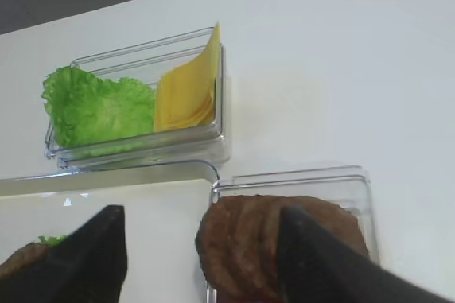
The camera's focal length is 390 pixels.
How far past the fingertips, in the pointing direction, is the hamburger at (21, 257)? Roughly 0.216 m ahead of the tips.
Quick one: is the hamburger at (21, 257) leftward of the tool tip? yes
